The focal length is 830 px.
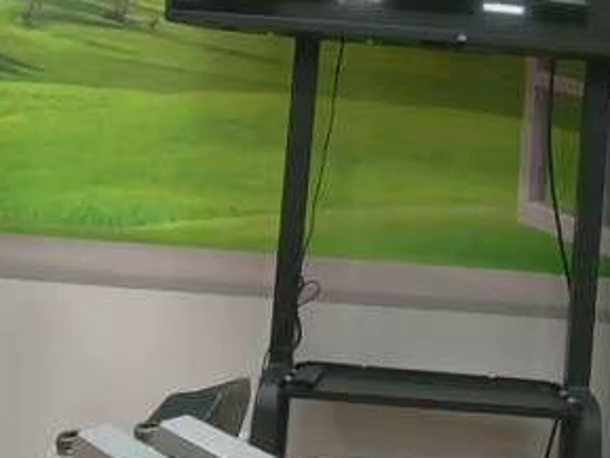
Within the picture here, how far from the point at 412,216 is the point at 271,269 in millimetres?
284

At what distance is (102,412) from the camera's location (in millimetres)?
1610

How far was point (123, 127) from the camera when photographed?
5.256 feet

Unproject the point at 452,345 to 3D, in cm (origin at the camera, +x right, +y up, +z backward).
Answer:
(27.9, -21.9, -154.6)

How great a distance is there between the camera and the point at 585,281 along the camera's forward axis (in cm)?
139.0

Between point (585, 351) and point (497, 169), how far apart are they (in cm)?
37.8

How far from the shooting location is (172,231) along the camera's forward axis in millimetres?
1594

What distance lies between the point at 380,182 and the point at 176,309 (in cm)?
45.1

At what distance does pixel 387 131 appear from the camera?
1554mm

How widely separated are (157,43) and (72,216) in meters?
0.36

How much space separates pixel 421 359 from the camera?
1.55 m

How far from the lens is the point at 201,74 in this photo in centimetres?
158.8

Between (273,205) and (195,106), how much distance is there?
23.9cm

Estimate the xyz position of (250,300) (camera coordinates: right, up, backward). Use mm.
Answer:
(-100, -134, -1581)

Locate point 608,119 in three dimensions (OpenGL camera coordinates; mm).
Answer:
(533, 193, -1396)

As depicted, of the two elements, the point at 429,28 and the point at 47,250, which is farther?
the point at 47,250

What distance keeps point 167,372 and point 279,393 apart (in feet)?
1.06

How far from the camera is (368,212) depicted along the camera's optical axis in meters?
1.56

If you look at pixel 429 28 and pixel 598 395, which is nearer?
pixel 429 28

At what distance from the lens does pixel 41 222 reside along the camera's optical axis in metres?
1.62
